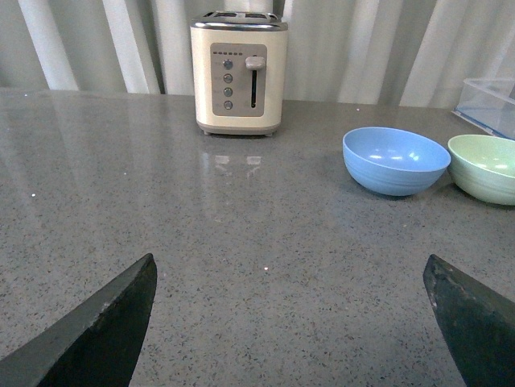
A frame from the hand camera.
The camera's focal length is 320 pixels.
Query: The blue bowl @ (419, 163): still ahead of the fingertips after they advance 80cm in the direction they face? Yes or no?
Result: no
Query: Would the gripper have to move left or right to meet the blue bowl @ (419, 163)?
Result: right
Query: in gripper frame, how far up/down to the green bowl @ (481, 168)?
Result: 9.0cm down
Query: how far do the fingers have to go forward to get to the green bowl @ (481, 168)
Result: about 26.9cm
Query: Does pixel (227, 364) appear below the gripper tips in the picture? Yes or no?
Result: yes
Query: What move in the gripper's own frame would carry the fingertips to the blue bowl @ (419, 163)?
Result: 21.8cm to the right / 11.1cm down / 33.3cm forward
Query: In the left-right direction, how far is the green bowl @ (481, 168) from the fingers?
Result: 26.0cm to the right
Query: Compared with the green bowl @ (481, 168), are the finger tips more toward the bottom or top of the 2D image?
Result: bottom
